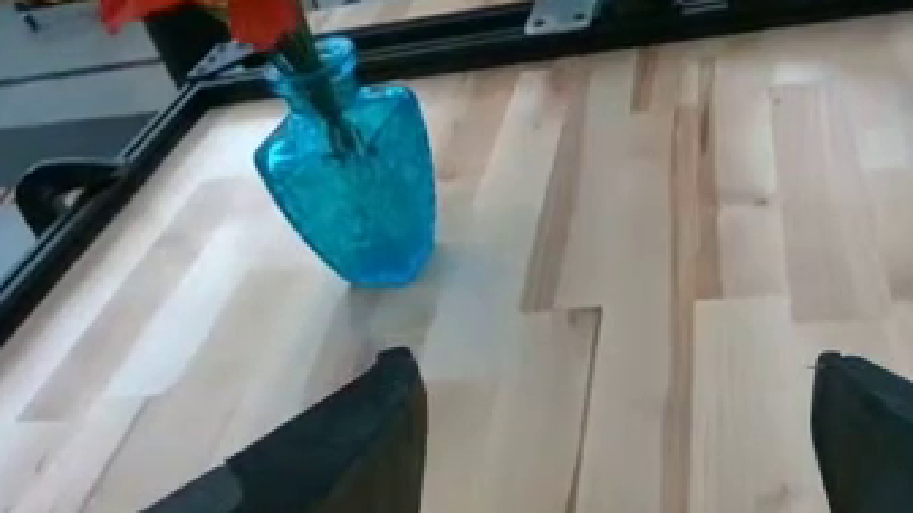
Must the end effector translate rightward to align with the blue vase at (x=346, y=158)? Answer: nope
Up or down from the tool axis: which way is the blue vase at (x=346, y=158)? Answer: In the gripper frame, the vertical direction toward the blue vase at (x=346, y=158) is down.
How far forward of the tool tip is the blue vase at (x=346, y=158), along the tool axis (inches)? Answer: The axial distance from the jaws to the blue vase at (x=346, y=158) is 12.7in.
